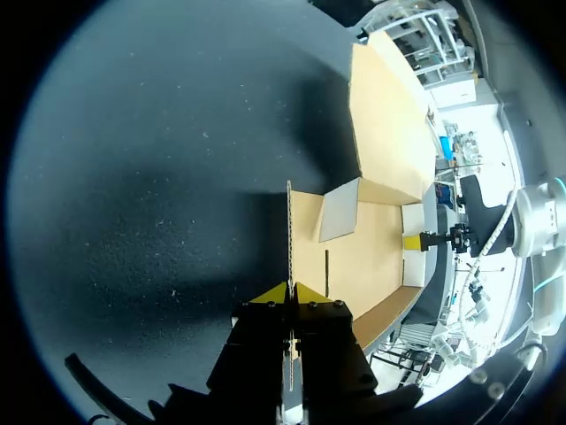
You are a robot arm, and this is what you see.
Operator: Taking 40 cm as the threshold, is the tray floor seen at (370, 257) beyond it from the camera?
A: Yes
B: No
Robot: B
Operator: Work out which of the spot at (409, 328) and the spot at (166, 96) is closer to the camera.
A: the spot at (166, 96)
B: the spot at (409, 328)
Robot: A
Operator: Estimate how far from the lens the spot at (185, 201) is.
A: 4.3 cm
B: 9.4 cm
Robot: B
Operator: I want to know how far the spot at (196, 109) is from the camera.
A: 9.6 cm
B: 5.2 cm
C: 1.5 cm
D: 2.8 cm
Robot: A
